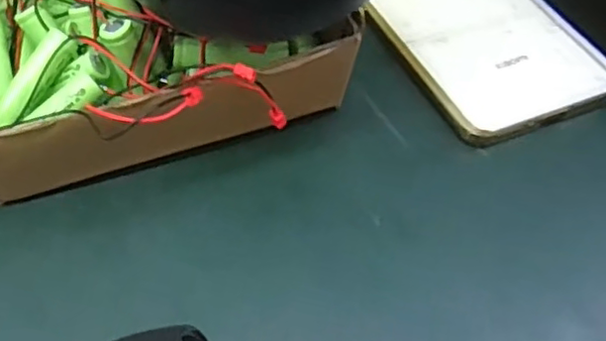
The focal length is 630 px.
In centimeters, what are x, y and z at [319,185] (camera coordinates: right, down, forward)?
(0.5, 0.6, 27.5)

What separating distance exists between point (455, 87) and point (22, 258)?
0.201 metres

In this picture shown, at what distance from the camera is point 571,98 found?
0.976ft

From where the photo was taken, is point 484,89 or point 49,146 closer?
point 49,146

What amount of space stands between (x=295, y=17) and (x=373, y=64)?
8.9 cm

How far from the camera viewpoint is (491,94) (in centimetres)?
29.7

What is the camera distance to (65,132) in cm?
22.6

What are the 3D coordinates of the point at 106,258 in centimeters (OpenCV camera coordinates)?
(-7.8, 3.5, 24.5)

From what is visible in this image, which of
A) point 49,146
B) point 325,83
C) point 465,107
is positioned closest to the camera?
point 49,146

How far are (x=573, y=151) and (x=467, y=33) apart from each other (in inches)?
2.69

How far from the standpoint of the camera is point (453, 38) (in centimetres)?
31.4

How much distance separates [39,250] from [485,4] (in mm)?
239

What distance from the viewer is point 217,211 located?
0.263 metres

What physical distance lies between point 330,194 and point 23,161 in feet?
0.412

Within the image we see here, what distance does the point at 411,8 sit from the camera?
0.319 meters

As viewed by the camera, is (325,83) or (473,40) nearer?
(325,83)

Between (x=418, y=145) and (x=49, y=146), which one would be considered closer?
(x=49, y=146)

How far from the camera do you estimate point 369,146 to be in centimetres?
29.1

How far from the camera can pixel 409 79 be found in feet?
1.011

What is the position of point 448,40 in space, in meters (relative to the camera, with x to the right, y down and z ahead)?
(0.065, -0.062, 0.313)

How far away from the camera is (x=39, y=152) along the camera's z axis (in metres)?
0.229

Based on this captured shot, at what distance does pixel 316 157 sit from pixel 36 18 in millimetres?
136

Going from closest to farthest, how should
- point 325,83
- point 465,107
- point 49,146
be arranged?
point 49,146 < point 325,83 < point 465,107
